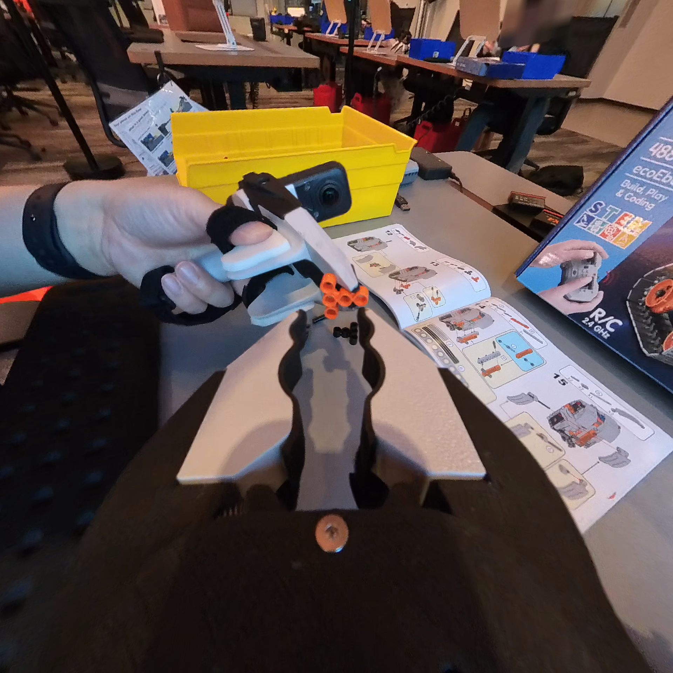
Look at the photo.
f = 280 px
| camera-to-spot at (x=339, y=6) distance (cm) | 329 |
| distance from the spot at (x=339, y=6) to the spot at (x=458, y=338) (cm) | 490 |
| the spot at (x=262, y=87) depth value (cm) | 473 |
